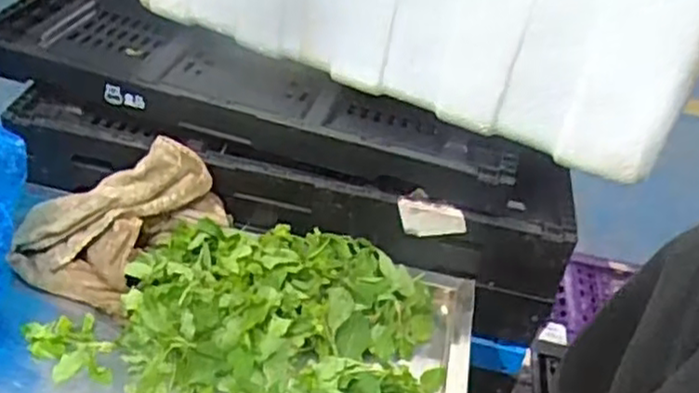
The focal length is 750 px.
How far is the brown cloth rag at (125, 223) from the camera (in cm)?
73.5
